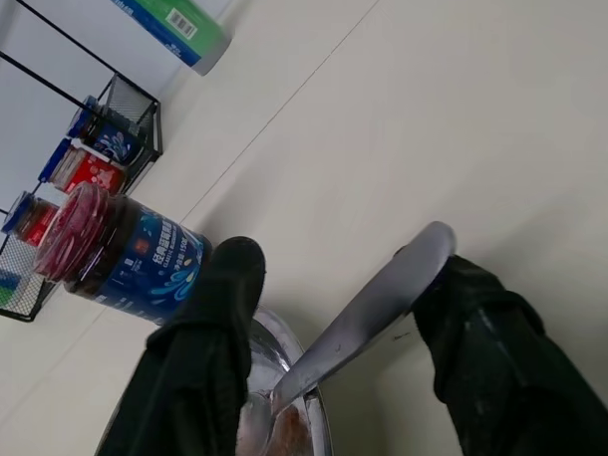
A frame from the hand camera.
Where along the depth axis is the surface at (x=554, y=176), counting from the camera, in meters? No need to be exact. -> approximately 0.12m
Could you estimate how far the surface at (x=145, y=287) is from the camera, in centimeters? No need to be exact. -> approximately 21cm
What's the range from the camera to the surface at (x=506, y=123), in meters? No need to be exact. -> approximately 0.14m
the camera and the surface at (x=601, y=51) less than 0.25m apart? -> yep
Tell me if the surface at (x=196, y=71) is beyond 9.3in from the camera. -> yep
